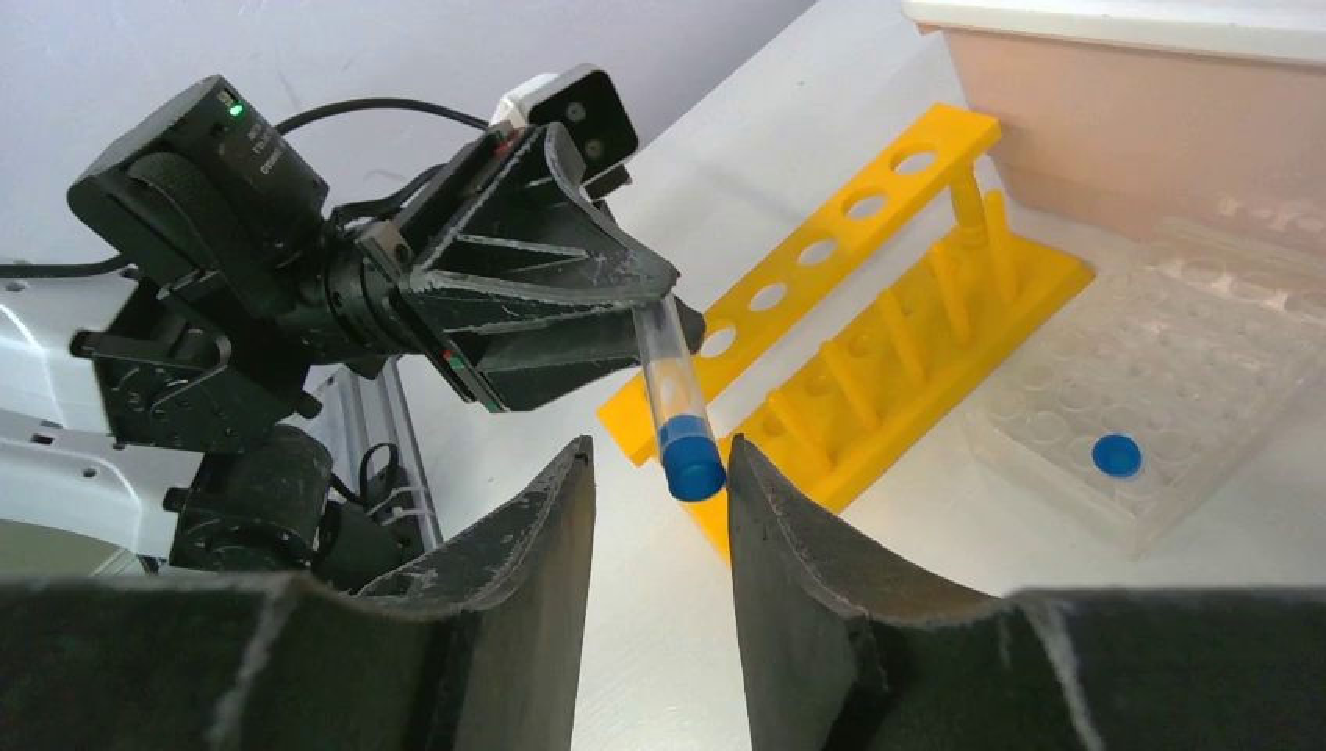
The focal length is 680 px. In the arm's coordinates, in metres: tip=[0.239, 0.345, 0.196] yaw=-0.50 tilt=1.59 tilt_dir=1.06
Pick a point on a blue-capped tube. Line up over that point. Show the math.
Blue-capped tube: pixel (688, 449)
Where the gripper would land: (661, 452)
Offset right in the picture ≈ 0.010 m
Offset up in the picture ≈ -0.005 m
Picture right, in the arm's axes = (cos(yaw), sin(yaw)) = (cos(-0.50), sin(-0.50)) = (0.878, -0.479)
Picture up, in the arm's axes = (-sin(yaw), cos(yaw)) = (0.479, 0.878)
Move = offset right * picture right + offset up * picture up = 0.010 * (0.878, -0.479) + (-0.005) * (0.479, 0.878) = (0.006, -0.009) m
Target = tip + move = (0.239, 0.345) + (0.006, -0.009) = (0.245, 0.336) m
Length of the move = sqrt(0.006^2 + (-0.009)^2) = 0.011 m
Lined up before the move (within 0.02 m)? 0.011 < 0.02, so yes
